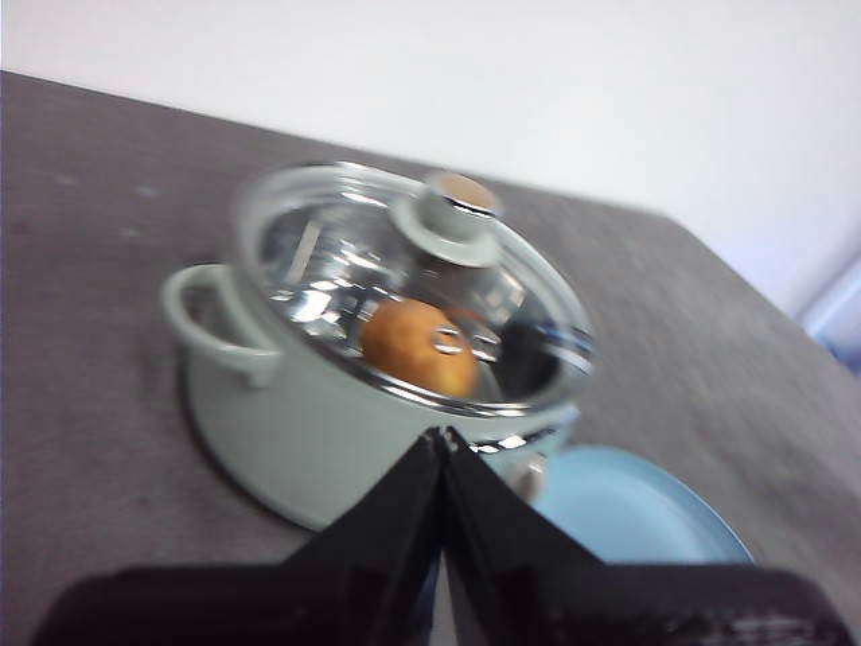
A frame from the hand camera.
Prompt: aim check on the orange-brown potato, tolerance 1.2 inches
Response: no

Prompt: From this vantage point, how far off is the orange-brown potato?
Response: 14.7 inches

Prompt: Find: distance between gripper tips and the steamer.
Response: 6.6 inches

